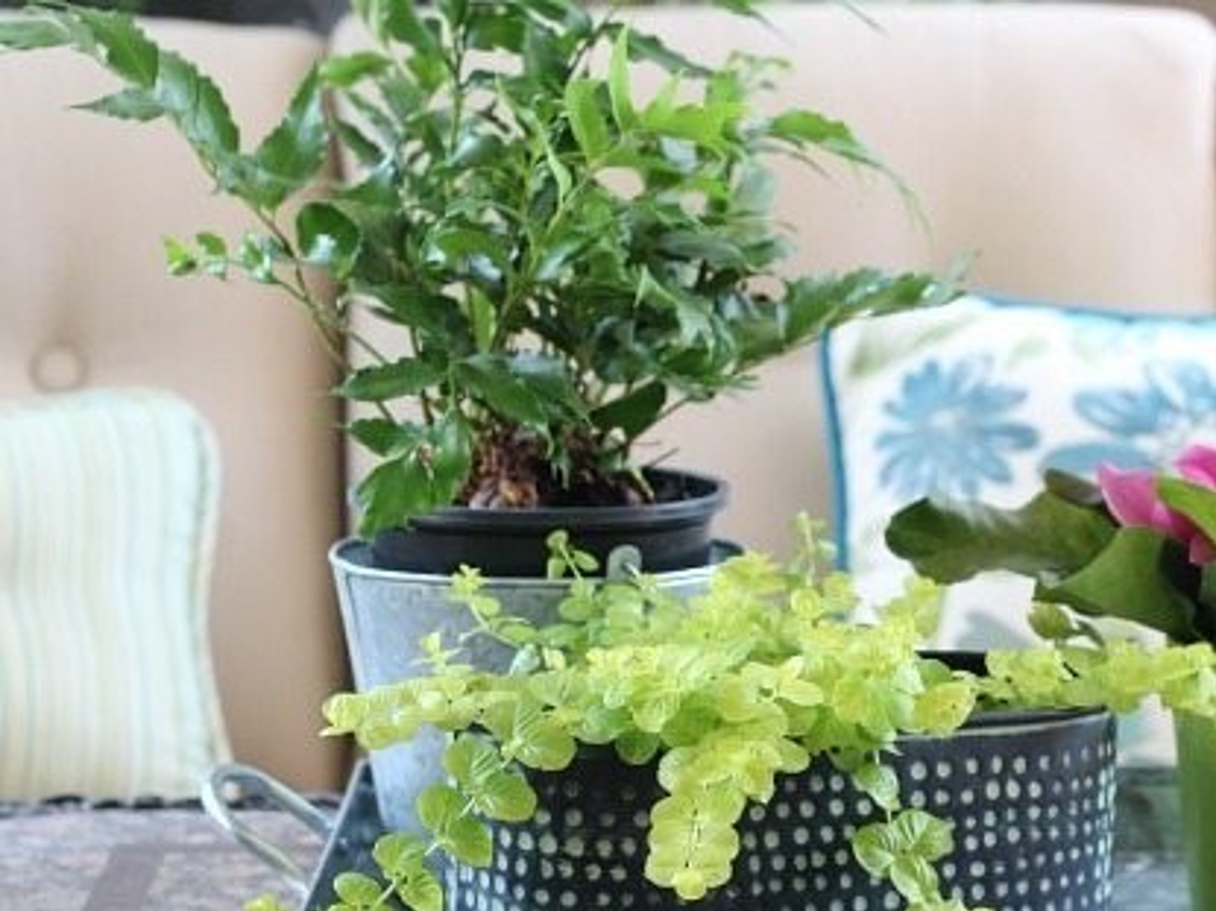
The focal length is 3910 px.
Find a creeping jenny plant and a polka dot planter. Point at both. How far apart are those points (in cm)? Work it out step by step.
Creeping jenny plant: pixel (725, 724), depth ≈ 147.8 cm
Polka dot planter: pixel (807, 853), depth ≈ 150.8 cm
Offset across the image ≈ 5.9 cm
Depth offset = 150.8 − 147.8 = 3.0 cm
Total distance = √(offset across the image² + depth offset²) = √(5.9² + 3.0²) = 6.6 cm
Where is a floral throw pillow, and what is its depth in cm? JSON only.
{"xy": [1088, 405], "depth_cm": 253.0}
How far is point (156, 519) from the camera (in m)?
2.568
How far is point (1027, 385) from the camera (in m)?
2.535
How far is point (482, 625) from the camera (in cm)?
158.3
